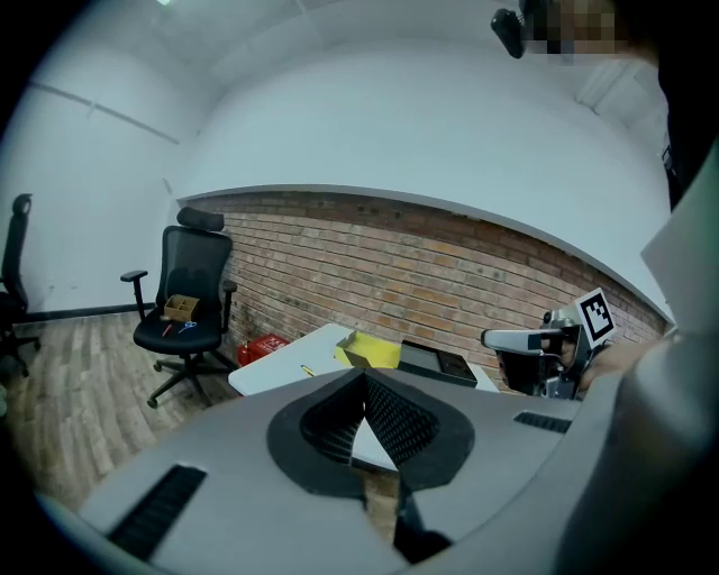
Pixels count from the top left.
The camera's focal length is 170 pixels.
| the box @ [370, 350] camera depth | 660 mm |
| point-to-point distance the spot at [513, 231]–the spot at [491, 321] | 458 mm |
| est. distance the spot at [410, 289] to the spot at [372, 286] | 186 mm |
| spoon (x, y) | Not visible |
